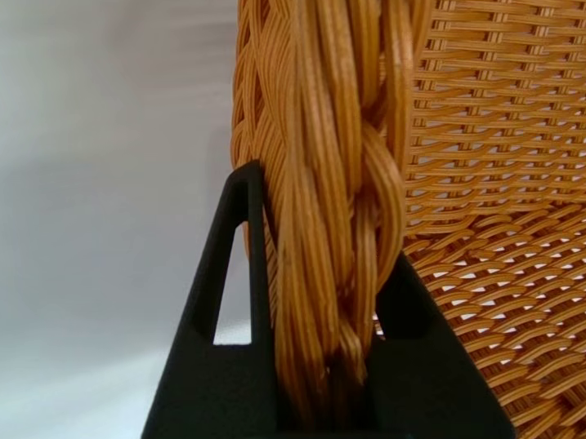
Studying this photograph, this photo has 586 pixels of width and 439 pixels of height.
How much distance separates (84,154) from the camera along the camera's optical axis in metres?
0.172

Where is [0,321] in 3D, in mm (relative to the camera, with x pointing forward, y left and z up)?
(182, 105, -37)

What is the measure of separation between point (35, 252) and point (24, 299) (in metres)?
0.020

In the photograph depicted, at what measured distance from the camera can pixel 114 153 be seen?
17.5 centimetres

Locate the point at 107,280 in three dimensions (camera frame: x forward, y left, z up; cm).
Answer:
(19.7, 7.1, -2.3)

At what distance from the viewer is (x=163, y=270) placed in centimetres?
20.9

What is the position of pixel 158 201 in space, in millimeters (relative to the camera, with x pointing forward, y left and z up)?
(194, 51, 7)

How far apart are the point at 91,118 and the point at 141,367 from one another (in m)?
0.112

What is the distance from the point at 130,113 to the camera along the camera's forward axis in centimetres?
17.2

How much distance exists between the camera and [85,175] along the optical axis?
0.175 m

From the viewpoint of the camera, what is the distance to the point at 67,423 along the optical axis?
21.6cm

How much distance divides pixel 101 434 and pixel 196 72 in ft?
0.532

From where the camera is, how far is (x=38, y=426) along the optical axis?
8.28 inches

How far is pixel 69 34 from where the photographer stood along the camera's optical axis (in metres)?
0.153

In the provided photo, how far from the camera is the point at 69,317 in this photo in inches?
7.69

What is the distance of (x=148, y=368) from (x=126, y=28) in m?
0.142

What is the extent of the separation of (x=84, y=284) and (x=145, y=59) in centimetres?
8.6
